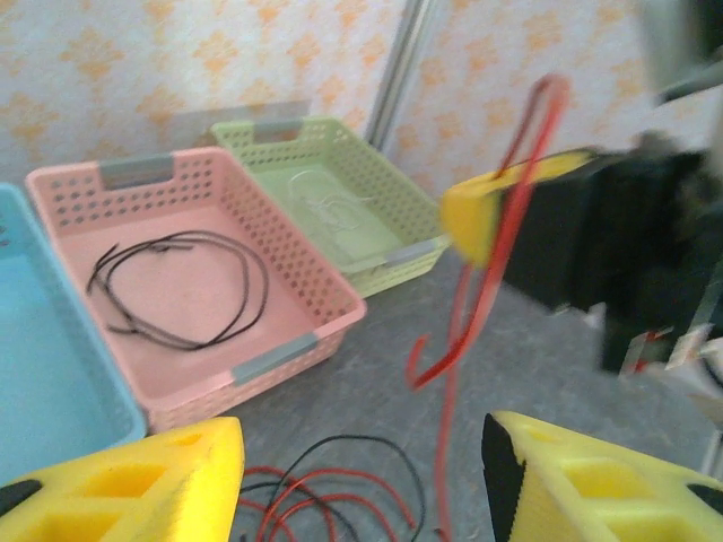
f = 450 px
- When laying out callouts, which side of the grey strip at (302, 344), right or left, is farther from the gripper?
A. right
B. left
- B. left
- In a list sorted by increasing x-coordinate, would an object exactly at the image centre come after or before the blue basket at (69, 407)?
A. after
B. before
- A. after
